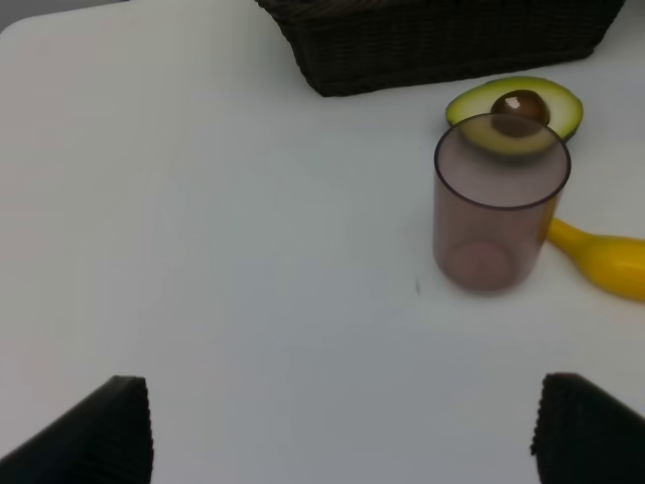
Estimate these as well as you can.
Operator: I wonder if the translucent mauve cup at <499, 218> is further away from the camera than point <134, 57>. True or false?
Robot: false
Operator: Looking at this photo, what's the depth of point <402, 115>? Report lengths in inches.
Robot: About 18.4in.
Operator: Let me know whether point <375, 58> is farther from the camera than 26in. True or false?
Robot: false
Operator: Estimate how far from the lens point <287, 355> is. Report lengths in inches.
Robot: 14.0in.
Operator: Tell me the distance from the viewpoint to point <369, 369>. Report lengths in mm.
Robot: About 348mm from the camera.
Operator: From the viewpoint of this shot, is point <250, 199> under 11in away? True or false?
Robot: false
